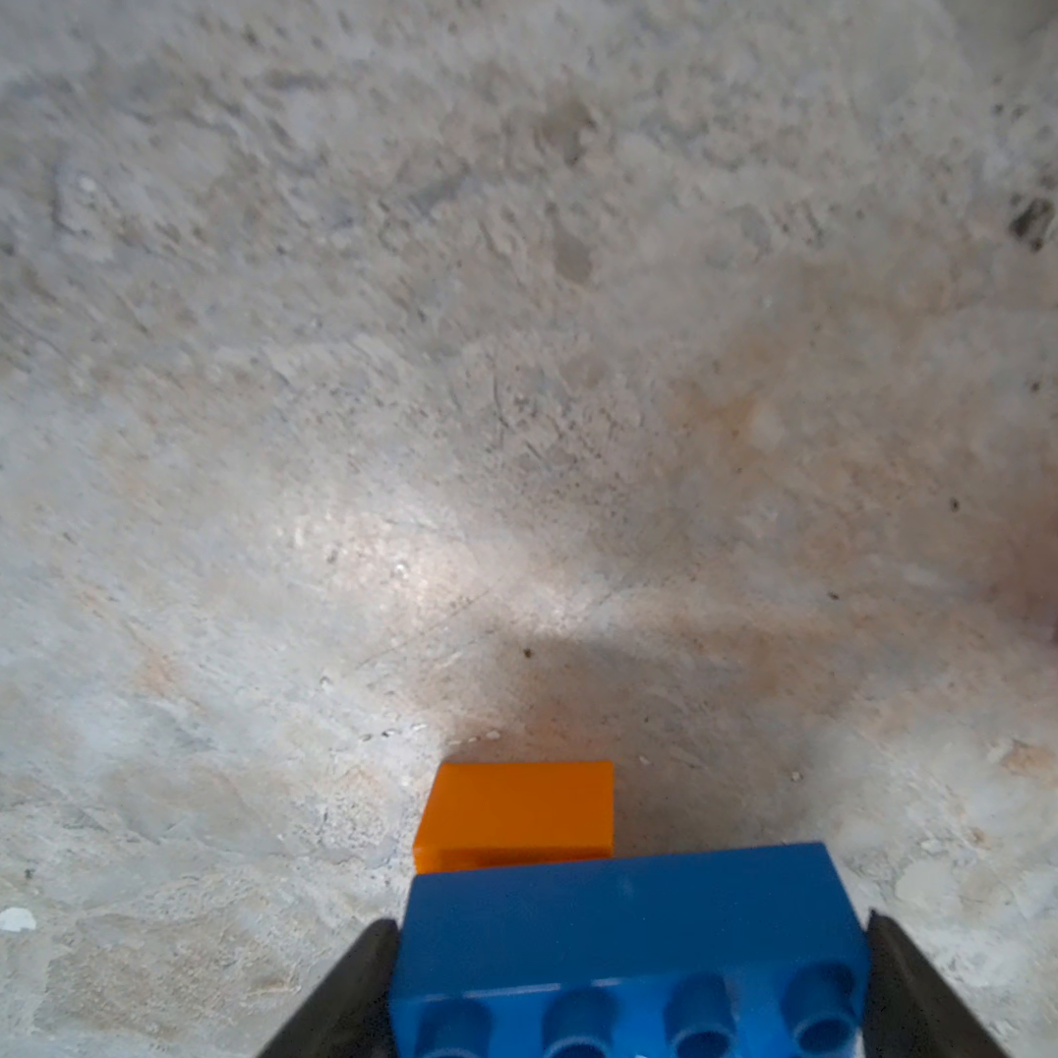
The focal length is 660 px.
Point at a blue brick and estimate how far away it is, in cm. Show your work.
Position in the image: (618, 991)
Endpoints: (392, 984), (865, 984)
Span in pixels = 865 - 392 = 473 px
True span ≈ 5.8 cm
Depth = focal length × true span / span in pixels = 660 × 5.8 / 473 = 8.1 cm
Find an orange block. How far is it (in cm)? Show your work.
Position in the image: (506, 815)
Endpoints: (422, 817), (612, 816)
Span in pixels = √((612 - 422)² + (817 - 816)²) = 190 px
True span ≈ 3.1 cm
Depth = focal length × true span / span in pixels = 660 × 3.1 / 190 = 10.8 cm
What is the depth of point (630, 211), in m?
0.088
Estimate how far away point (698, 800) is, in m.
0.126
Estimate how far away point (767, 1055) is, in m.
0.086
